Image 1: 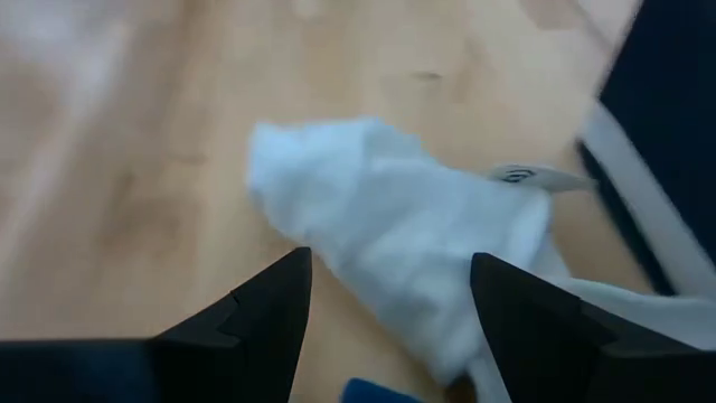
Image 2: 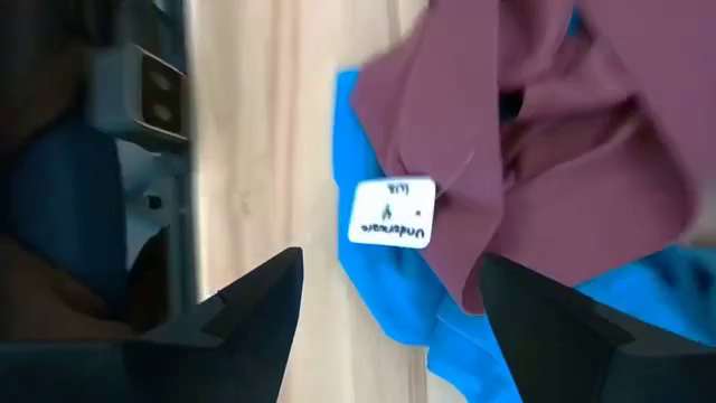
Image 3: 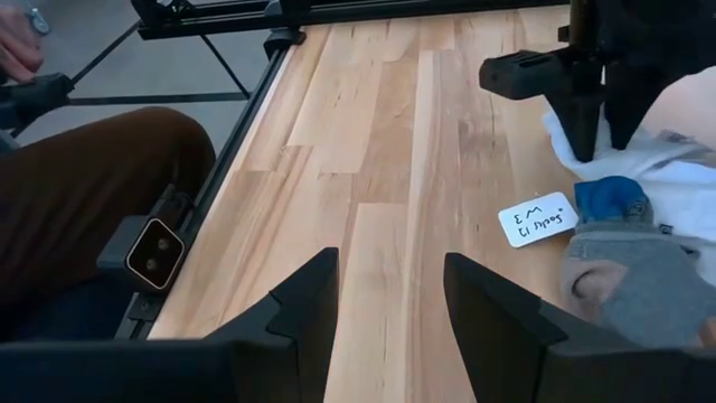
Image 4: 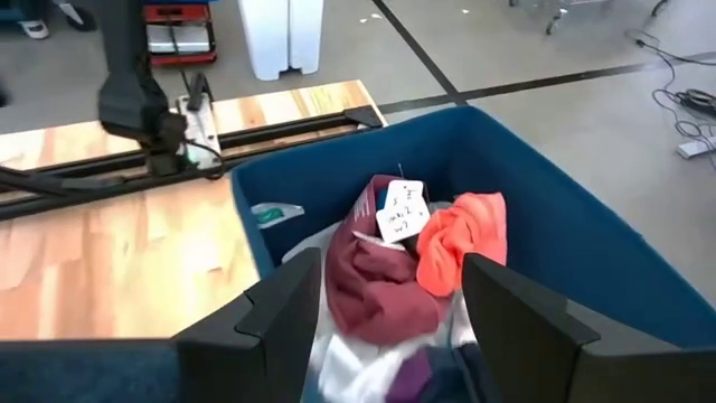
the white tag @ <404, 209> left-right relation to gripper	right
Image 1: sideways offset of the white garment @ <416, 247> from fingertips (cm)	1 to the right
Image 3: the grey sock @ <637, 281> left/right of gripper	right
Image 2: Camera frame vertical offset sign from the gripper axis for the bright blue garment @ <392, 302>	down
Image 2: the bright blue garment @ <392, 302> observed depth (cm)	20
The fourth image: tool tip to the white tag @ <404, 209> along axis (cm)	22
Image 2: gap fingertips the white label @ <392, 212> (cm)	7
